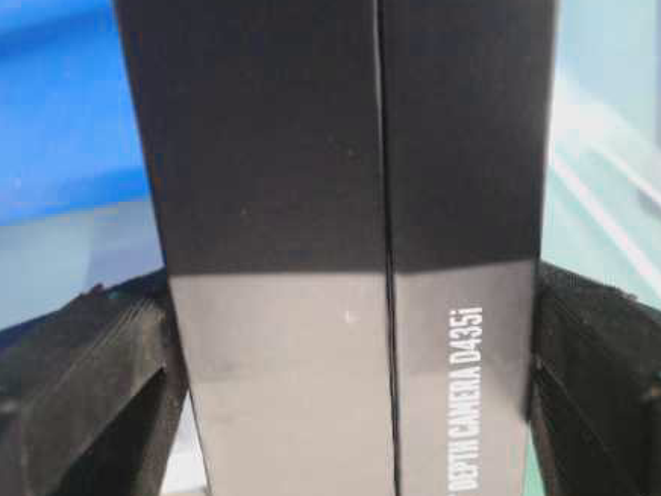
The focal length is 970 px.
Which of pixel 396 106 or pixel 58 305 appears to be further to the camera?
pixel 58 305

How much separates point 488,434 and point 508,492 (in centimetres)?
1.3

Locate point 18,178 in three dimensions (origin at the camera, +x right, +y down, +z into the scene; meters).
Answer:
(-0.112, -0.025, 0.350)

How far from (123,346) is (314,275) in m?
0.029

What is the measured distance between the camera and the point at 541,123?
13.3cm

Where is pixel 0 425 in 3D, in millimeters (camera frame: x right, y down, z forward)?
(-35, 19, 102)

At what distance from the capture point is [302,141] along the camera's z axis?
0.133 m

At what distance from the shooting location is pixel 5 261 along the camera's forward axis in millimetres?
371

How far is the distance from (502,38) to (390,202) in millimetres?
28

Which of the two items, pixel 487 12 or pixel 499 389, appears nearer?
pixel 487 12

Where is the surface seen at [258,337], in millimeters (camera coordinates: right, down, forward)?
(-11, 14, 149)

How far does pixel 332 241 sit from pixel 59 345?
0.041 meters

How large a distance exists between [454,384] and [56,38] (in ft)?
0.758

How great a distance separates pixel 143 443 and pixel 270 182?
4.4cm

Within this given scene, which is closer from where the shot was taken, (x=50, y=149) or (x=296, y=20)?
(x=296, y=20)

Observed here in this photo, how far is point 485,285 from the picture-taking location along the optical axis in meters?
0.146

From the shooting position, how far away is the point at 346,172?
0.445 ft

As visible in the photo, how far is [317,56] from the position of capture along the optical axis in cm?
12.7

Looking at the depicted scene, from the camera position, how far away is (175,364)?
15.5cm

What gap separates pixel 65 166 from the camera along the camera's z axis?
1.149 feet

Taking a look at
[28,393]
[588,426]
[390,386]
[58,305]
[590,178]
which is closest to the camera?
[28,393]

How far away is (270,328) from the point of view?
148 millimetres

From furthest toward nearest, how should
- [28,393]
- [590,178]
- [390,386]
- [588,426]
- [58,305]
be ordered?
[58,305], [590,178], [390,386], [588,426], [28,393]
